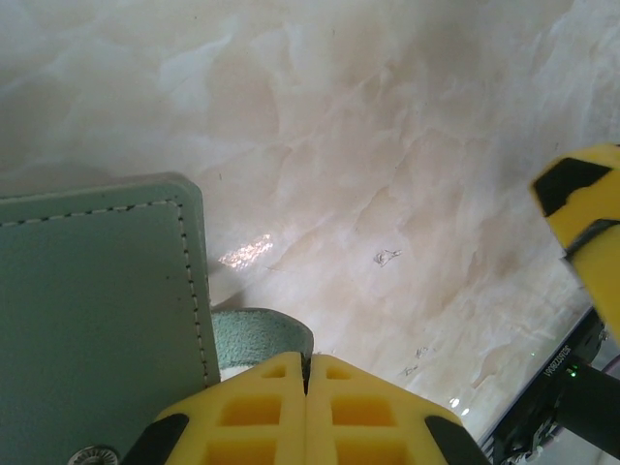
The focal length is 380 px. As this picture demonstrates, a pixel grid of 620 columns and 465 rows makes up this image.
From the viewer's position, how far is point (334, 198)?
0.134 meters

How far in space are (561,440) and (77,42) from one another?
1.934ft

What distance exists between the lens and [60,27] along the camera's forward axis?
0.077 metres

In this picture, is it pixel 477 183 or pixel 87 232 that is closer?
pixel 87 232

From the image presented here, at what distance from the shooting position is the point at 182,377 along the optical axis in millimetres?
90

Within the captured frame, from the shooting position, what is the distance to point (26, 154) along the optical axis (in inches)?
3.11

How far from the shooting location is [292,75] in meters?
0.111

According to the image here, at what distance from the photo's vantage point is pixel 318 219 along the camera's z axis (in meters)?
0.132

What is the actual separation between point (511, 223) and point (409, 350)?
0.099m

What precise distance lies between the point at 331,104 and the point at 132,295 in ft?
0.270

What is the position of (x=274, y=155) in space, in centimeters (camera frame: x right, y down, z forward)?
(-0.9, -2.4, 11.5)

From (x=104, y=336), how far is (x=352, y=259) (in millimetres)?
92

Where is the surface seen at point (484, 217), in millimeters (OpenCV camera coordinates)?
(96, -10, 202)

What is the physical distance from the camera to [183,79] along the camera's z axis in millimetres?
93

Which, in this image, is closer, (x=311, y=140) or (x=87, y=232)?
(x=87, y=232)

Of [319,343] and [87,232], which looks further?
[319,343]

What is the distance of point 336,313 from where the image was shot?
15.2 centimetres

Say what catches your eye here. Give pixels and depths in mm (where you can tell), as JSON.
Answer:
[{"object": "metal snap", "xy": [92, 453]}, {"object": "wallet", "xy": [98, 310], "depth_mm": 79}, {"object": "counter", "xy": [387, 145], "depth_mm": 142}]
